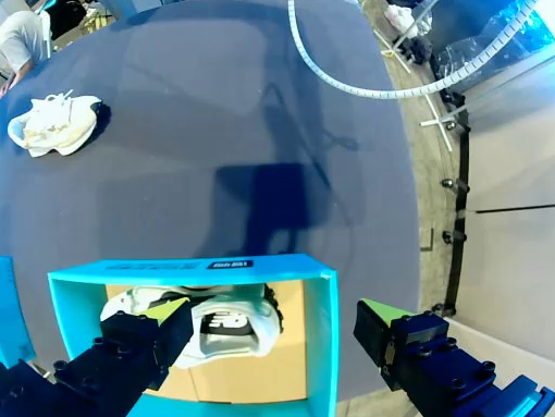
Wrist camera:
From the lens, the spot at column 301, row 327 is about 0.344 m away.
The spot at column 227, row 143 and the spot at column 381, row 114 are 0.298 m apart.
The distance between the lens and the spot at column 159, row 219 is 0.340 m.
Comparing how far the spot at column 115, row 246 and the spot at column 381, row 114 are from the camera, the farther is the spot at column 381, row 114.
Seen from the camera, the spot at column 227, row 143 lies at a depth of 0.361 m.
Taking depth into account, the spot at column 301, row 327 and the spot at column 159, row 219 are 0.294 m apart.
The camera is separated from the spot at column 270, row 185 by 0.362 m.
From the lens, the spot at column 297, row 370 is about 0.335 m away.
